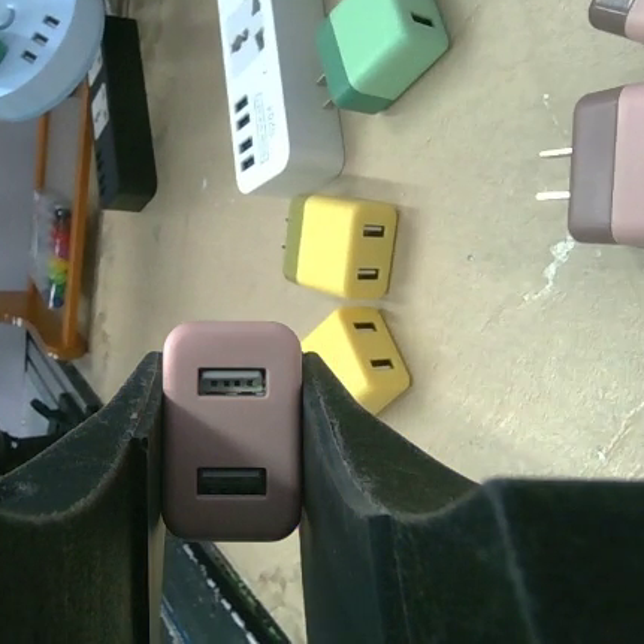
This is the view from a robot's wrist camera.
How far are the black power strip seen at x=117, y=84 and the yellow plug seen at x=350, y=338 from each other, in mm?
Around 337 millimeters, point to point.
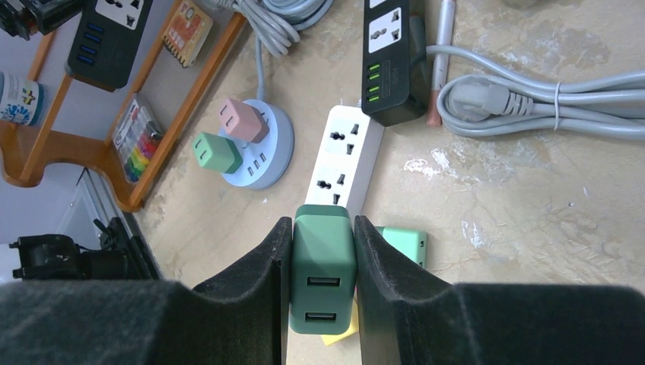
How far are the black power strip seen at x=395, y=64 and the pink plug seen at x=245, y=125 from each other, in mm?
Around 167 millimeters, point to point.
